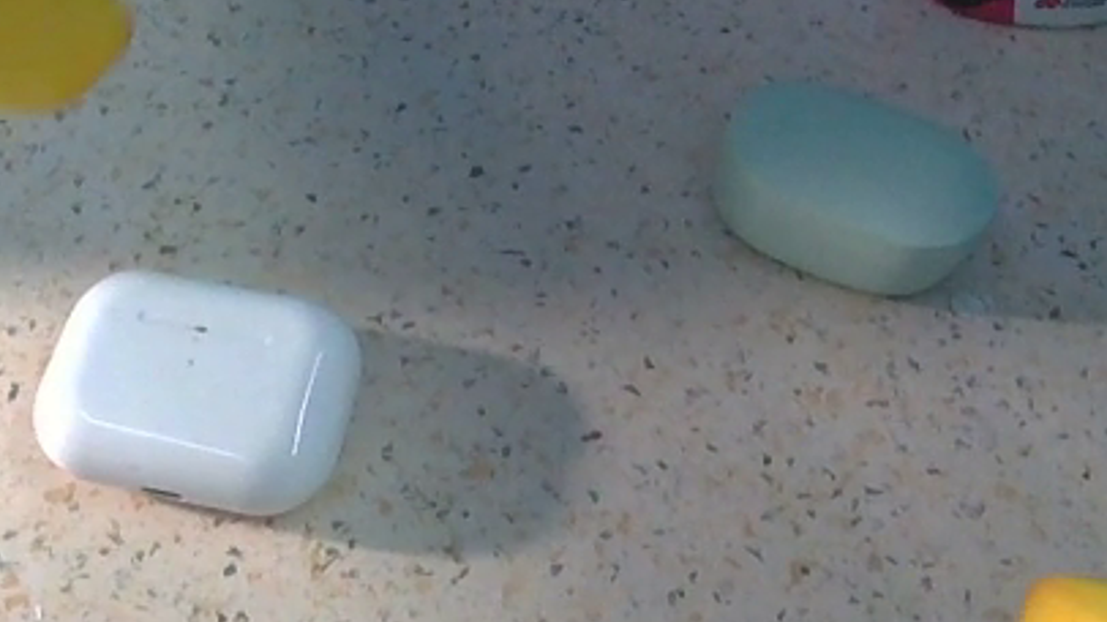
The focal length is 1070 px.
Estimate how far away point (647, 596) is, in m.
0.200
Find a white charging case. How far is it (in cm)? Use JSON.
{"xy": [205, 394], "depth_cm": 19.9}
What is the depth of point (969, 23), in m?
0.298
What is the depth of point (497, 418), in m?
0.221
